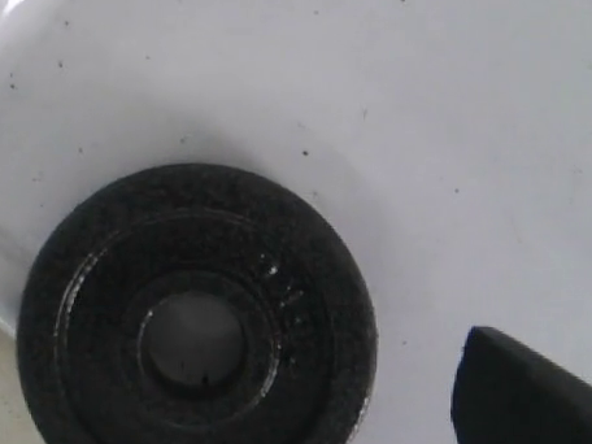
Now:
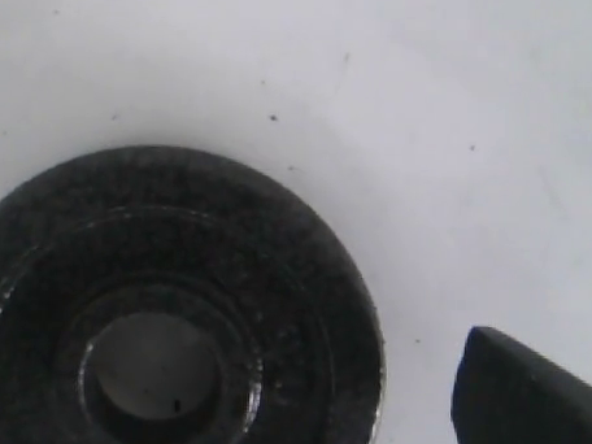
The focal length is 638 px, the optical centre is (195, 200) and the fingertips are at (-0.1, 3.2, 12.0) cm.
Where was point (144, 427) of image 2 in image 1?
[182, 388]
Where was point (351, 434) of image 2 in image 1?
[346, 405]
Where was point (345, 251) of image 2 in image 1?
[353, 260]
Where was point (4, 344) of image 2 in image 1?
[82, 307]
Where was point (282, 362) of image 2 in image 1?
[296, 344]
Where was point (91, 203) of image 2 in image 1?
[163, 202]
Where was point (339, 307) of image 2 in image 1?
[344, 302]
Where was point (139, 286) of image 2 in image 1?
[192, 271]
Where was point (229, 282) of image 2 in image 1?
[260, 275]
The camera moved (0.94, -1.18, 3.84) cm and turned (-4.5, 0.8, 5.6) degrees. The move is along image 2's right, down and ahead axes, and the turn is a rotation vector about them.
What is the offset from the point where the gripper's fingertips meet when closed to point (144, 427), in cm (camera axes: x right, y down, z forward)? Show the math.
Same point in image 1: (182, 388)
Lens distortion: small
With the camera's turn undone = (182, 388) rotated by (4.5, -0.8, -5.6) degrees = (189, 336)
Parallax in y = 336 - 427 = -91 px
Pixels from centre = 336 - 200 = 136 px
Depth = (focal length × move down - pixels from centre × move ahead) / parallax = (638 × (-1.18) - 136 × 3.84) / (-91) = (-752.84 - 522.24) / (-91) = -1275.08 / (-91) = 14.0 cm
Right of the camera = (x - centre x) × depth / focal length = (144 - 195) × 14.0 / 638 = -1.1 cm
Down from the camera = (y - centre y) × depth / focal length = (427 - 200) × 14.0 / 638 = 5.0 cm
Offset = (right, down, depth) - fingertips = (-1.1, 5.0, 14.0) - (-0.1, 3.2, 12.0) = (-1.0, 1.8, 2.0) cm
Between the fingers? no
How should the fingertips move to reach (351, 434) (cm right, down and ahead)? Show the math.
Same point in image 1: (346, 405)
Lens distortion: small
With the camera's turn undone = (346, 405) rotated by (4.5, -0.8, -5.6) degrees = (350, 336)
Parallax in y = 336 - 434 = -98 px
Pixels from centre = 336 - 200 = 136 px
Depth = (focal length × move down - pixels from centre × move ahead) / parallax = (638 × (-1.18) - 136 × 3.84) / (-98) = (-752.84 - 522.24) / (-98) = -1275.08 / (-98) = 13.0 cm
Right of the camera = (x - centre x) × depth / focal length = (351 - 195) × 13.0 / 638 = 3.2 cm
Down from the camera = (y - centre y) × depth / focal length = (434 - 200) × 13.0 / 638 = 4.8 cm
Offset = (right, down, depth) - fingertips = (3.2, 4.8, 13.0) - (-0.1, 3.2, 12.0) = (3.3, 1.6, 1.0) cm
Between the fingers? maybe
